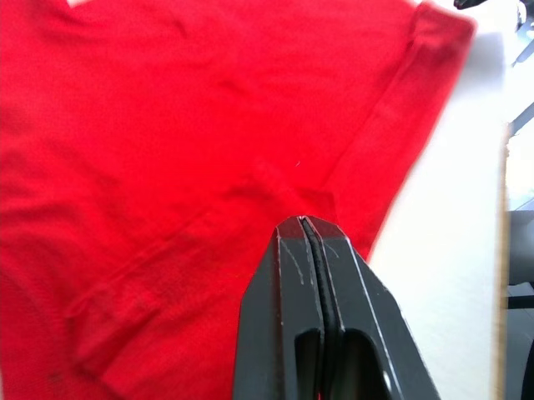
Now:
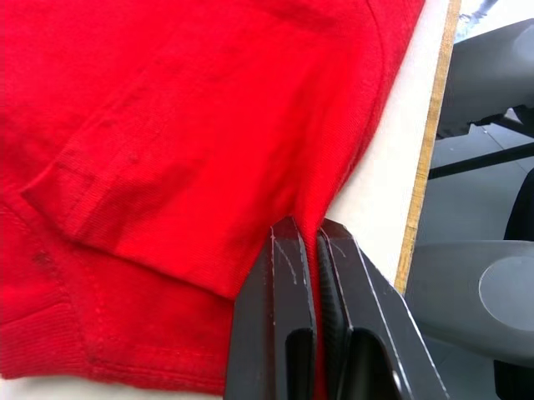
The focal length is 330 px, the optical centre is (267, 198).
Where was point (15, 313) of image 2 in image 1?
out of view
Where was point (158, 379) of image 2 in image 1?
out of view
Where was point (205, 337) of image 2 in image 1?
out of view
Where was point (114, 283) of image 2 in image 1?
out of view
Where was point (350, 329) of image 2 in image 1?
on the gripper
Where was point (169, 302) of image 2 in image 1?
out of view
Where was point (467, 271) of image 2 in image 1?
out of view
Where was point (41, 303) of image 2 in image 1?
out of view
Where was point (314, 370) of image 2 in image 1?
on the gripper
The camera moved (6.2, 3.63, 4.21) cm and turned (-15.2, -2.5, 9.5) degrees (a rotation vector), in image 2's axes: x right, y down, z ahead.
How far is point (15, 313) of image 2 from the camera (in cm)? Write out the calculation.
Same point in image 1: out of view, so can't triangulate
Depth ≈ 8.3 cm
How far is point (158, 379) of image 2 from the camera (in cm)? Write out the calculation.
Same point in image 1: out of view, so can't triangulate
Depth ≈ 8.1 cm
